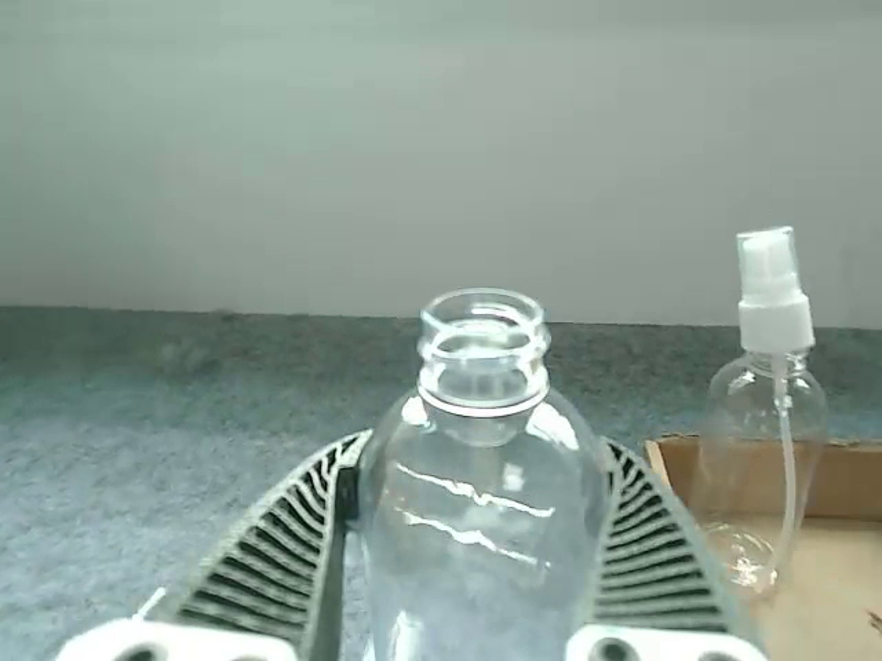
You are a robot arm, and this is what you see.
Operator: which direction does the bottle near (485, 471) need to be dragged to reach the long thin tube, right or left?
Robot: right
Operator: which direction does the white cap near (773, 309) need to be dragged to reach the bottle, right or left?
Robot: left
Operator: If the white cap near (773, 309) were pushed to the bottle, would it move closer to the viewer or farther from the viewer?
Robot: closer
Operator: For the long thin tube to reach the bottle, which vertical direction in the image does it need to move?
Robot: down
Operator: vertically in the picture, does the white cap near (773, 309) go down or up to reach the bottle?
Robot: down
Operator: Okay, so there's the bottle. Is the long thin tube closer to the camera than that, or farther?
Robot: farther
